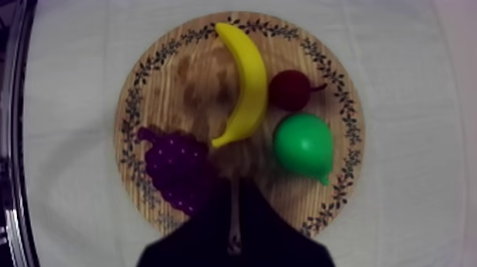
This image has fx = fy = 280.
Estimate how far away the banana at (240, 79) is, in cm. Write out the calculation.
Real size ≈ 12.5 cm
Endpoints: (238, 140), (242, 31)
Size in pixels = √((242 − 238)² + (140 − 31)²) = 109 px
Depth = focal length × real size ÷ size in pixels = 280 × 12.5 ÷ 109 = 32.1 cm
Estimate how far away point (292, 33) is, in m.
0.334
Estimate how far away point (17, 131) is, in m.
0.298
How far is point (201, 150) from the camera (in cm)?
28.6
